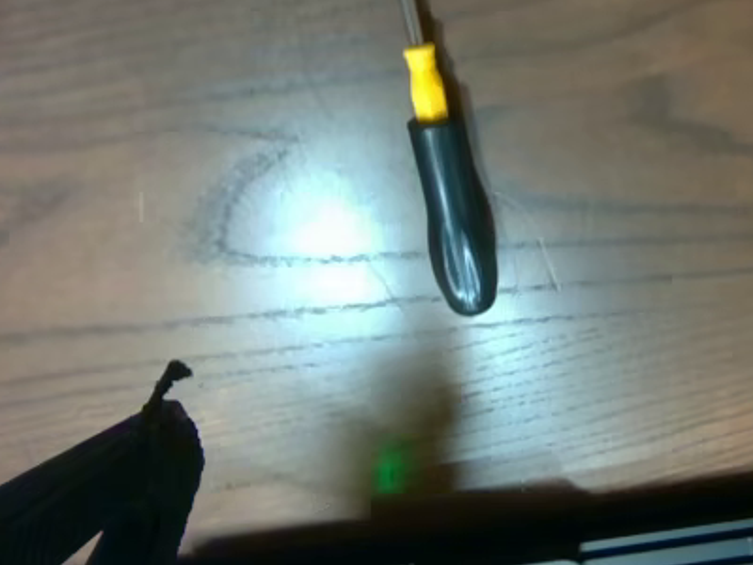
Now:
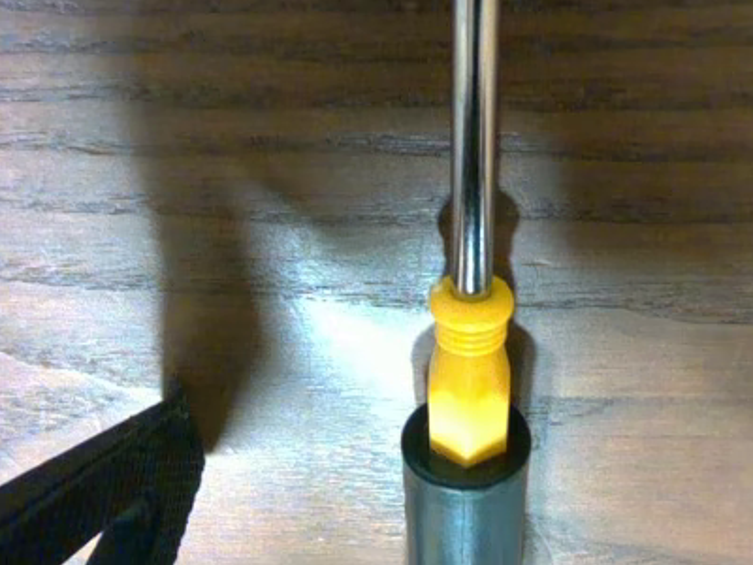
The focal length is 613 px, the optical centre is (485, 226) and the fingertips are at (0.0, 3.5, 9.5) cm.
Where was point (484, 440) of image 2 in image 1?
[436, 108]
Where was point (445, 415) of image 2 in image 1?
[418, 100]
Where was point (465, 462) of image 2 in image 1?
[431, 119]
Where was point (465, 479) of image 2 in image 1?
[431, 125]
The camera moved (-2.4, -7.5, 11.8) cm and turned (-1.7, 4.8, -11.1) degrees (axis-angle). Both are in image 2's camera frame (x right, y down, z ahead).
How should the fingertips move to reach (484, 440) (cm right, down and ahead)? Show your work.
In image 1: (436, 108)
Lens distortion: small
Without the rotation = (436, 108) rotated by (1.7, -4.8, 11.1) degrees = (410, 76)
Parallax in y = 76 − 440 = -364 px
Pixels from centre = 76 − 226 = -150 px
Depth = (focal length × move down − pixels from centre × move ahead) / parallax = (613 × (-7.5) − (-150) × 11.8) / (-364) = (-4597.5 − (-1770)) / (-364) = -2827.5 / (-364) = 7.8 cm
Right of the camera = (x − centre x) × depth / focal length = (484 − 485) × 7.8 / 613 = 0.0 cm
Down from the camera = (y − centre y) × depth / focal length = (440 − 226) × 7.8 / 613 = 2.7 cm
From the fingertips = (right, down, depth) − fingertips = (0.0, 2.7, 7.8) − (0.0, 3.5, 9.5) = (0.0, -0.8, -1.7) cm
Between the fingers? maybe
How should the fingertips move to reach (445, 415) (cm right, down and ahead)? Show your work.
In image 1: (418, 100)
Lens distortion: small
Without the rotation = (418, 100) rotated by (1.7, -4.8, 11.1) degrees = (393, 64)
Parallax in y = 64 − 415 = -351 px
Pixels from centre = 64 − 226 = -162 px
Depth = (focal length × move down − pixels from centre × move ahead) / parallax = (613 × (-7.5) − (-162) × 11.8) / (-351) = (-4597.5 − (-1911.6)) / (-351) = -2685.9 / (-351) = 7.7 cm
Right of the camera = (x − centre x) × depth / focal length = (445 − 485) × 7.7 / 613 = -0.5 cm
Down from the camera = (y − centre y) × depth / focal length = (415 − 226) × 7.7 / 613 = 2.4 cm
From the fingertips = (right, down, depth) − fingertips = (-0.5, 2.4, 7.7) − (0.0, 3.5, 9.5) = (-0.5, -1.1, -1.8) cm
Between the fingers? maybe
